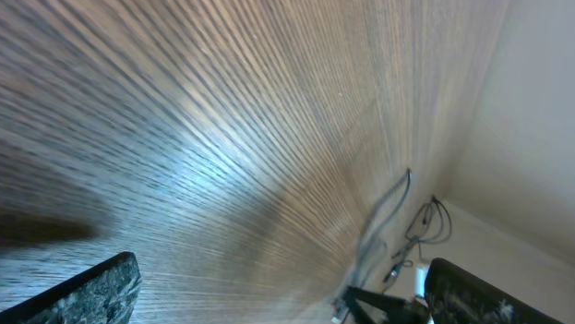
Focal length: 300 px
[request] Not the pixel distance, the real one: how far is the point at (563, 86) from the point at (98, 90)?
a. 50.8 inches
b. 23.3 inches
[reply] b
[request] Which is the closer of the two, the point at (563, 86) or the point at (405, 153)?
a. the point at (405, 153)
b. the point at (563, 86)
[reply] a
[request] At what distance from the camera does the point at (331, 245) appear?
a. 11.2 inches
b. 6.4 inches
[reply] a
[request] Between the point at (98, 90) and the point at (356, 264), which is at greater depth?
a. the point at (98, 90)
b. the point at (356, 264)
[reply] b
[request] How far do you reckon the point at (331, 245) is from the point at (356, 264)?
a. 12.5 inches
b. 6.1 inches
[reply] b
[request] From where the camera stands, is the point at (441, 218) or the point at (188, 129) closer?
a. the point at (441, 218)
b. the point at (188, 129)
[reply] b
